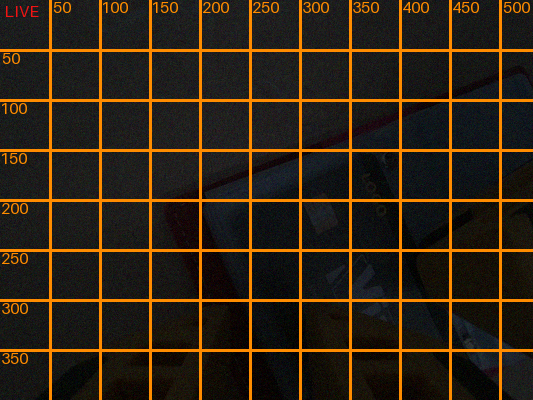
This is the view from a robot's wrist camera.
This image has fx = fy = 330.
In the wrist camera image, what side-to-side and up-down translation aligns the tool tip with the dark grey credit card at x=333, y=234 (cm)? 2.1 cm right and 1.7 cm up, roughly.
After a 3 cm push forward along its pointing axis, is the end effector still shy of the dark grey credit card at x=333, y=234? no
